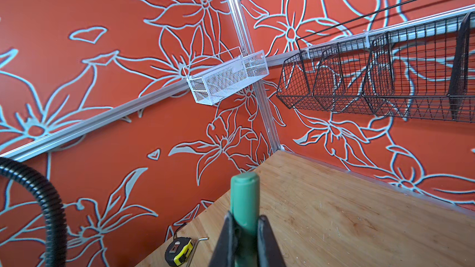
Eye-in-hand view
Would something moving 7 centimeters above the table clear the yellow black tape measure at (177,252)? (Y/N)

Y.

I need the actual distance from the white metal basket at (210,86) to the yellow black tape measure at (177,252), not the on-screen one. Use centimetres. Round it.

46 centimeters.

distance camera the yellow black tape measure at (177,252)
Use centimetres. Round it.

53 centimeters.

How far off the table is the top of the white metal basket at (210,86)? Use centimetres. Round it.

43 centimeters.

